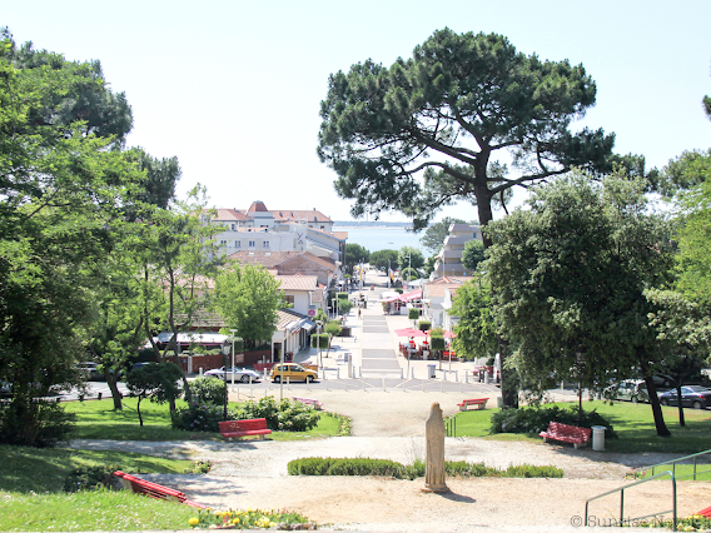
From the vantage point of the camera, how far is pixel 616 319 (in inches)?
692

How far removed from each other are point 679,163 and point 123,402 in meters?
27.0

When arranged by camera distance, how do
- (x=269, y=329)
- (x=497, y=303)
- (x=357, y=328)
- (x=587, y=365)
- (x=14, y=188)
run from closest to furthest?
1. (x=14, y=188)
2. (x=587, y=365)
3. (x=497, y=303)
4. (x=269, y=329)
5. (x=357, y=328)

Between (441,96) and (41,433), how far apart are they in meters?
16.9

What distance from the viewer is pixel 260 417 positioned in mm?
22797

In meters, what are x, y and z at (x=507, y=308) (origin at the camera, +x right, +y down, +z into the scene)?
(4.81, 1.33, 18.77)

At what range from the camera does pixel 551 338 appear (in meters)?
18.2

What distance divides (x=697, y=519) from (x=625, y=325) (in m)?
8.30

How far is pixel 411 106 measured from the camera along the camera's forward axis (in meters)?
21.9

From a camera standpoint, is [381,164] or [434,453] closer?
[434,453]

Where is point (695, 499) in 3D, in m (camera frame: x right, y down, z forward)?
(6.57, 4.51, 11.47)

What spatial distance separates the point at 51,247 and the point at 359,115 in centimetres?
1228

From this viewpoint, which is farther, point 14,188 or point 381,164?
point 381,164

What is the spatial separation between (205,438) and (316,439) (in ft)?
11.8

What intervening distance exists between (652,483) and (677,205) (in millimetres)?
6864

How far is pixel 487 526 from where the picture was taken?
9836 millimetres

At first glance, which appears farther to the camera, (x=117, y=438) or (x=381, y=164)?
(x=381, y=164)

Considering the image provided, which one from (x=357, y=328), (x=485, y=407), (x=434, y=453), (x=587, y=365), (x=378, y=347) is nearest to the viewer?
(x=434, y=453)

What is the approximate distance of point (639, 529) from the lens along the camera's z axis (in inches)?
372

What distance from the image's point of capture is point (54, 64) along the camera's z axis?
67.1 feet

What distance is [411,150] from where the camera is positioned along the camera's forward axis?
80.1 feet

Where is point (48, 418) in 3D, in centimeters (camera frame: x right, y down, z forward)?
(-808, 400, 1562)

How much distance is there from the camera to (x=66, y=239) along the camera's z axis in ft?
49.2
